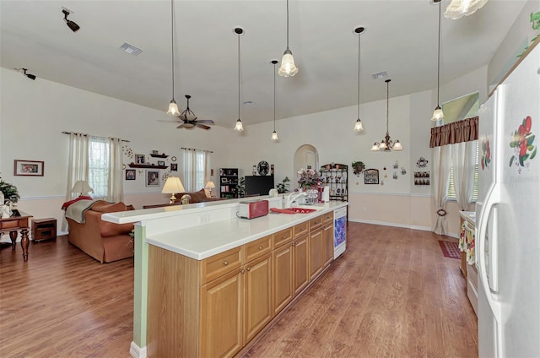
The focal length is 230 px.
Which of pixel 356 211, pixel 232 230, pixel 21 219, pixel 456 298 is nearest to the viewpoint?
pixel 232 230

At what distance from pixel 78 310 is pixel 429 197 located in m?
6.95

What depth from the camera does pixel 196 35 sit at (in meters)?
3.37

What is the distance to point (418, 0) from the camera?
2.73 m

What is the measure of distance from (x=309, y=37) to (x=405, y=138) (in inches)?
163

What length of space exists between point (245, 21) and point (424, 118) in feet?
16.5

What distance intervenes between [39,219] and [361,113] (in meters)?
8.49

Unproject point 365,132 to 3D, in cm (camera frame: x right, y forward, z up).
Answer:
(281, 667, 135)

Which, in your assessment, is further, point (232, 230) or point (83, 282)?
point (83, 282)

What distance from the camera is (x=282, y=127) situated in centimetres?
841

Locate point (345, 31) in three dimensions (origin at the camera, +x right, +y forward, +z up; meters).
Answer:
(1.09, 3.29, 2.13)

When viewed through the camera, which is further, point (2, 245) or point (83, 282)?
point (2, 245)

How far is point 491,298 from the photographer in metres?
1.00

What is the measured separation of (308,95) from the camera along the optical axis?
5.95 m

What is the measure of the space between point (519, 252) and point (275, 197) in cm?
258

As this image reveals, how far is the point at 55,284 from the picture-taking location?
2881 mm

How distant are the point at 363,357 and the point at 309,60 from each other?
13.9 ft

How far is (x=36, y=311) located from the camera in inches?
91.7

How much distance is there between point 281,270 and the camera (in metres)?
2.19

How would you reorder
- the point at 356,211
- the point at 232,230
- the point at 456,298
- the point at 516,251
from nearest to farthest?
the point at 516,251, the point at 232,230, the point at 456,298, the point at 356,211

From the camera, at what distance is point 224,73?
15.2 ft

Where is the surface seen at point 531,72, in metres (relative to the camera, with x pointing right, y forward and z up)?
(0.89, 0.77, 0.36)

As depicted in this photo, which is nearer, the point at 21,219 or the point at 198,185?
the point at 21,219
